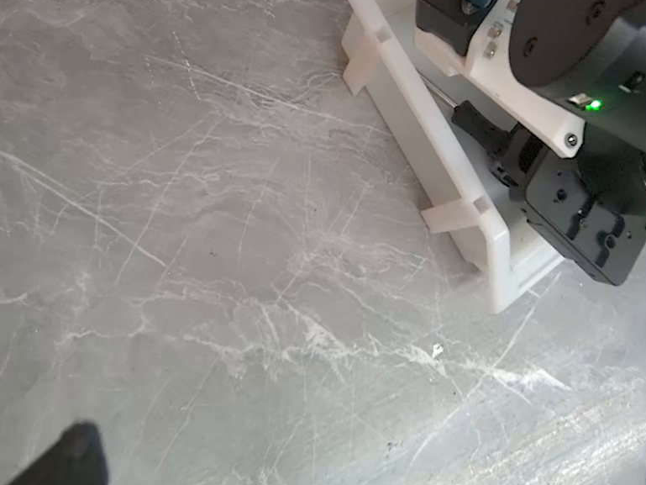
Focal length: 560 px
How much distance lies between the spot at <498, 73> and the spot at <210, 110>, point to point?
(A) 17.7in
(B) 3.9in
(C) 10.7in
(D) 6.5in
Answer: (D) 6.5in
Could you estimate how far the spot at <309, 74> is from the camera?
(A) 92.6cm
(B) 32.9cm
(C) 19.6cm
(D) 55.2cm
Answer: (B) 32.9cm
